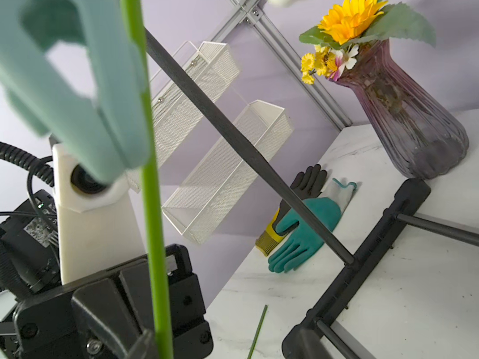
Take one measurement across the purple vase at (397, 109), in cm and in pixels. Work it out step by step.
Physical size ~ 20.8 cm
Edges: (356, 62), (449, 170)
Size in pixels = sqrt((449 - 356)**2 + (170 - 62)**2) = 143 px
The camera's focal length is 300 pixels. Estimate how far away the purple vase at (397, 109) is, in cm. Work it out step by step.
Depth = focal length * physical size / size in pixels = 300 * 20.8 / 143 = 43.6 cm
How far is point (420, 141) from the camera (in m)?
0.44
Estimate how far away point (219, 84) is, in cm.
61.0
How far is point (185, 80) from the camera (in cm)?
34.5
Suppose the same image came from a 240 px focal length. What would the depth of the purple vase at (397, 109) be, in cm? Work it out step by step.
Depth = focal length * physical size / size in pixels = 240 * 20.8 / 143 = 34.9 cm
